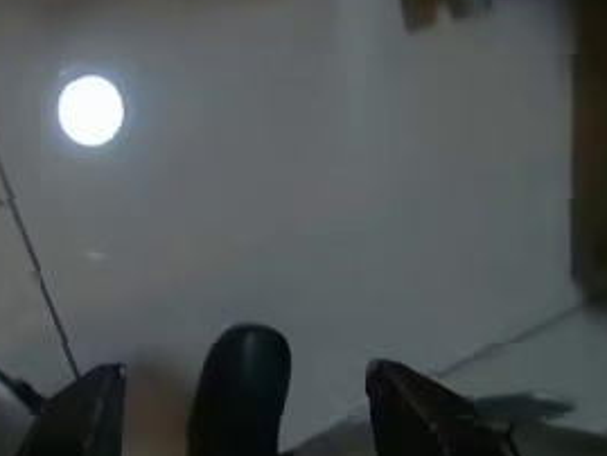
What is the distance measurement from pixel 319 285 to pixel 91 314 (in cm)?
18.2

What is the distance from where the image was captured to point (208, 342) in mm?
684

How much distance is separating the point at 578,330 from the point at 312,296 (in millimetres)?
277

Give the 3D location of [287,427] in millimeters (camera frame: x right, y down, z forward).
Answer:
(-13, 157, 717)

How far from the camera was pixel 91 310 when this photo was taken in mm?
641

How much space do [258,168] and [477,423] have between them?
0.601m

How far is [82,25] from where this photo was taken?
623mm

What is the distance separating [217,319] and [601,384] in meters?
0.391

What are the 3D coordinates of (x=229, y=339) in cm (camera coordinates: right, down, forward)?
(-5.6, 8.4, 68.2)

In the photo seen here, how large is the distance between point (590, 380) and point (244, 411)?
354 millimetres

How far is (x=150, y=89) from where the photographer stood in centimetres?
64.8

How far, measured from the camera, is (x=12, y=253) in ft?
2.011

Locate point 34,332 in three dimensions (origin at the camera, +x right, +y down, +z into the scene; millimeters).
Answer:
(-188, 73, 624)

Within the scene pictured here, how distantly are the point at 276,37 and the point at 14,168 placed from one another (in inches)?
8.48

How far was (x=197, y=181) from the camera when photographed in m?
0.670

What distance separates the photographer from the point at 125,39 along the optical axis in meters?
0.638

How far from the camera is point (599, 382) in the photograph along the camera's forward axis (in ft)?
2.853

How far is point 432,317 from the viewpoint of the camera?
77.8 centimetres
